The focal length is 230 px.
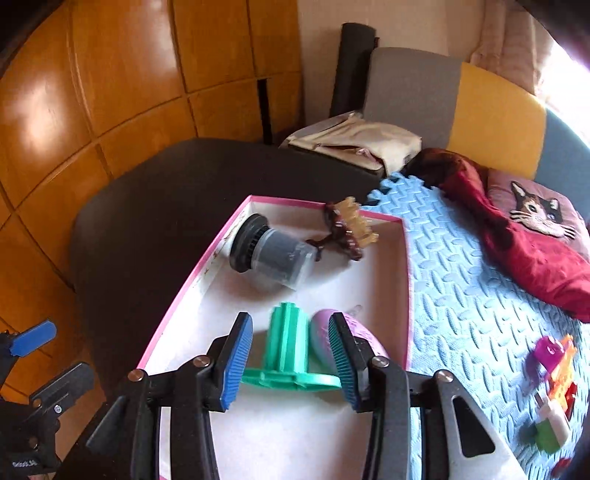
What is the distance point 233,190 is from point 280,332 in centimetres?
31.4

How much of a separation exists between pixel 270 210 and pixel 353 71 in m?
0.96

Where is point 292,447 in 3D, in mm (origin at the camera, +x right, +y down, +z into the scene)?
(1, 137, 121)

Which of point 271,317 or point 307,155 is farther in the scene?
point 307,155

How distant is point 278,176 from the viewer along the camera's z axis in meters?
0.41

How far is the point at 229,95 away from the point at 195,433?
1.11 metres

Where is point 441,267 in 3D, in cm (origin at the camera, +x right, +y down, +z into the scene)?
(17.6, 1.1, 22.1)

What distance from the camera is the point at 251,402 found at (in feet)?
0.48

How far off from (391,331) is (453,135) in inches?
32.83

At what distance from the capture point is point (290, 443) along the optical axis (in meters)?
0.12

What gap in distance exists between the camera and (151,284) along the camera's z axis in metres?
0.26

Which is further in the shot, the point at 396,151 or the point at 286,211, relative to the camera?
the point at 396,151

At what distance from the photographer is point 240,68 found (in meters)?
0.75

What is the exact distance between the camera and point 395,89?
25.04 inches

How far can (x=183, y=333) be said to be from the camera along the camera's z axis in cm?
18.7

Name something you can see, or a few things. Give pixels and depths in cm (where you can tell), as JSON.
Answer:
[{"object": "round flange", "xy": [288, 351], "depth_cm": 14.0}, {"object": "pink-rimmed white box", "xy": [192, 284], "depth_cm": 19.8}, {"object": "black lid", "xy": [245, 242], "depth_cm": 19.2}, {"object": "purple oval brush", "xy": [354, 332]}]

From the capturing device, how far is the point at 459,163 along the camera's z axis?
38.5 centimetres

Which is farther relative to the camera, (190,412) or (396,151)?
(396,151)
